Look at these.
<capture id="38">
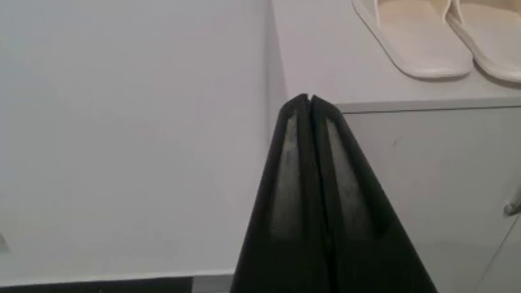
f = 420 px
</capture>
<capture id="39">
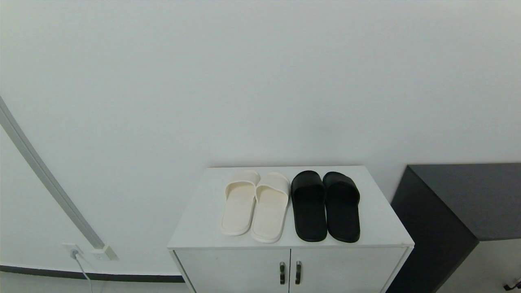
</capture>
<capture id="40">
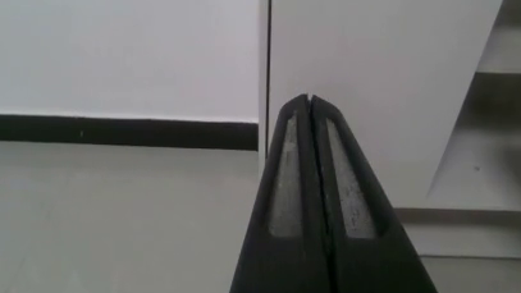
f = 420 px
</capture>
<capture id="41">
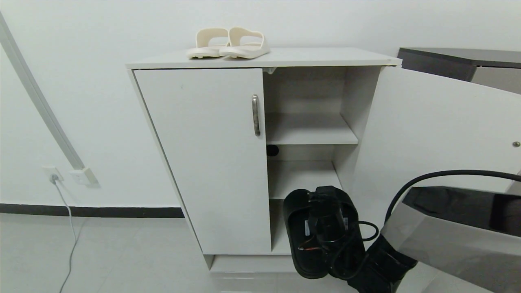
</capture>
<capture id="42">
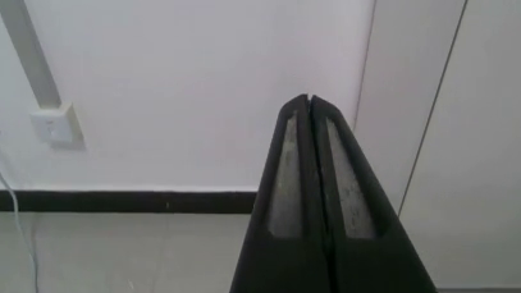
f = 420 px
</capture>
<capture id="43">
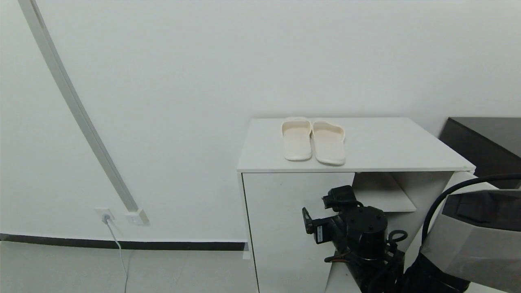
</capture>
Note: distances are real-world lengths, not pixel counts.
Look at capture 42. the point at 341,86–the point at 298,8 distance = 0.153 m.
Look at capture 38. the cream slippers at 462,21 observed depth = 0.371 m.
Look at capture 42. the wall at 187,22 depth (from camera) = 0.623 m.
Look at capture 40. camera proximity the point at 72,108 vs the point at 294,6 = The point at 294,6.
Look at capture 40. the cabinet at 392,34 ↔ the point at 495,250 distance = 0.479 m.
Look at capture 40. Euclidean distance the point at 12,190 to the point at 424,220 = 0.720 m.
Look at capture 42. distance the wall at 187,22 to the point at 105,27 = 0.124 m.
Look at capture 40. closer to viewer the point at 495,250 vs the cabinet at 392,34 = The cabinet at 392,34.
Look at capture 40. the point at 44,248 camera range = 0.674 m.
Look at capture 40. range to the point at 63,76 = 0.735 m.
